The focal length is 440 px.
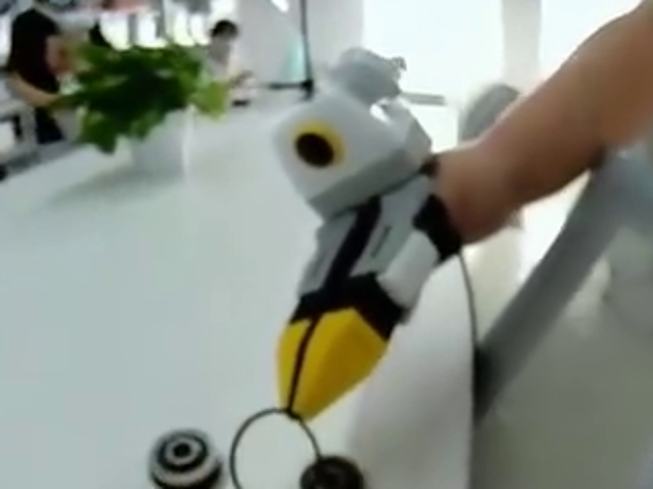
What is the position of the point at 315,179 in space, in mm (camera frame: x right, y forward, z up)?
(-6, 245, 37)

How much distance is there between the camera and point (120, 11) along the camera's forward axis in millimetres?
2912

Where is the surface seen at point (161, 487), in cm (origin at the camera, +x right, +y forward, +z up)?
(-9.1, 20.4, -13.5)

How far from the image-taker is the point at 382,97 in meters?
0.227

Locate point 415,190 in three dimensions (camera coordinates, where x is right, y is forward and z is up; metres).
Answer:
(0.046, 0.222, 0.029)

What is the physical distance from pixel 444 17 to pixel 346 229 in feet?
17.736

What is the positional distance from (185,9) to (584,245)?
174.37 inches

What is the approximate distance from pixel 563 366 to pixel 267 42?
5236 millimetres

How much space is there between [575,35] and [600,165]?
5.281 meters

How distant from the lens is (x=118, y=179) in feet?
2.830

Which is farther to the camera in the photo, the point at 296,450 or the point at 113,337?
the point at 113,337

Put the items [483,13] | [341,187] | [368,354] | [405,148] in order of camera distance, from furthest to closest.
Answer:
[483,13] > [341,187] > [405,148] > [368,354]

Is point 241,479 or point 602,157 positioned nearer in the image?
point 241,479

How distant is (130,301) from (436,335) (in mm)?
296

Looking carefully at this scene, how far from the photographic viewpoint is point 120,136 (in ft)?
2.580

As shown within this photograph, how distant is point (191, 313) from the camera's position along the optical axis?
38.5cm

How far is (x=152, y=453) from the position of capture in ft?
0.709

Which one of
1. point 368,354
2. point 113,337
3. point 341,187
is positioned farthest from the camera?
point 113,337

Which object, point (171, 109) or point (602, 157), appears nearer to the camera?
point (602, 157)

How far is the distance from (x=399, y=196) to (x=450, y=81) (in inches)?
208.64

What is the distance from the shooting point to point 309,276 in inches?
9.45

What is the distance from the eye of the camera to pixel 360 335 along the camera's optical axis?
0.181 m

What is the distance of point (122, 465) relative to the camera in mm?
225
